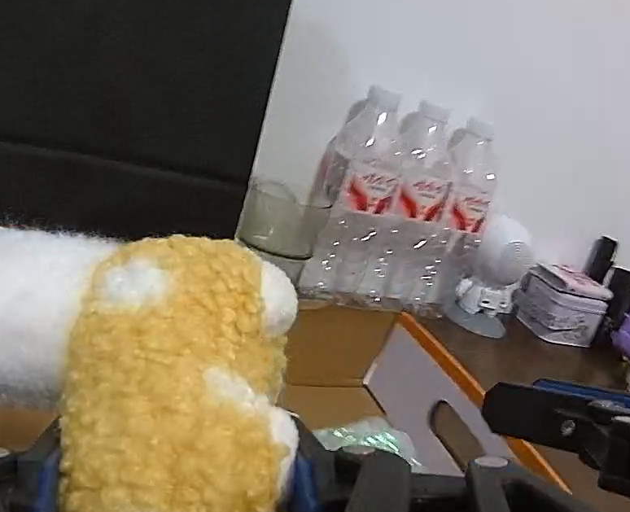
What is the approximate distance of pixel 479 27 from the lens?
2.058ft

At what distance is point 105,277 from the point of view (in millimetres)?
137

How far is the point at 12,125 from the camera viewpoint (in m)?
0.400

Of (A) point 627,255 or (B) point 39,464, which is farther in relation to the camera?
(A) point 627,255

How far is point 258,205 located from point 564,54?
16.84 inches

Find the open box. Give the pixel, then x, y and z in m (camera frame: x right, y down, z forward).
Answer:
(345, 356), at (0.025, 0.077, 0.468)

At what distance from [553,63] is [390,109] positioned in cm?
25.6

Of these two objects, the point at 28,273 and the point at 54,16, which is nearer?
the point at 28,273

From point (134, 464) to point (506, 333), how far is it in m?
0.684

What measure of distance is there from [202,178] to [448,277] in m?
0.347

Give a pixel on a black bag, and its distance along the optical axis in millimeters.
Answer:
(111,63), 412 millimeters

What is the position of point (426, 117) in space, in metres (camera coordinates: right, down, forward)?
(0.119, -0.141, 0.615)

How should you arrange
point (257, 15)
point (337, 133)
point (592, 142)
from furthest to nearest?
point (592, 142) → point (337, 133) → point (257, 15)

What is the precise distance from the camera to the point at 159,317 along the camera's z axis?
12.8 centimetres

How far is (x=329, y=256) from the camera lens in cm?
61.9

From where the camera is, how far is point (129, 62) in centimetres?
41.6

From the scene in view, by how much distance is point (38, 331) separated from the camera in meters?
0.133

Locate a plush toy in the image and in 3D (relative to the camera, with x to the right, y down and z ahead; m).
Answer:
[131, 374], at (-0.036, 0.024, 0.116)

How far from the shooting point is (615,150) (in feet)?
2.514

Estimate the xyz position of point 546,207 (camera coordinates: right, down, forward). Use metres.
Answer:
(0.308, -0.064, 0.760)
